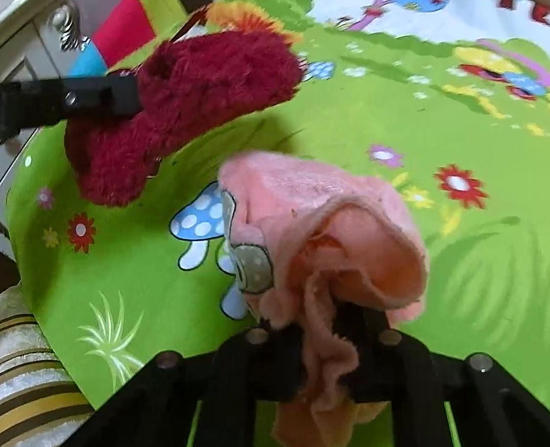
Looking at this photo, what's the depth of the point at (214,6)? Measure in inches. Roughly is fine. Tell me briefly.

The camera sees the point at (214,6) at a depth of 11 inches.

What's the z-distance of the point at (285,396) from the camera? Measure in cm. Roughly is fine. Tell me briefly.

Along the camera's viewing axis, the point at (285,396) is 7 centimeters out.

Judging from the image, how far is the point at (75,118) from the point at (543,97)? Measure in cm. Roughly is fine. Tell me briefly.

Going straight from the point at (75,118) to the point at (543,97) covers 40 centimeters.

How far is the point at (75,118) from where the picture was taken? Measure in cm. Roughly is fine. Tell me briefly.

The z-distance from the camera to the point at (75,118) is 11 centimeters.

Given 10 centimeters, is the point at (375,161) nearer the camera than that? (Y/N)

N

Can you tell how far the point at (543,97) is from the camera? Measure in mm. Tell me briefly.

The point at (543,97) sits 205 millimeters from the camera.

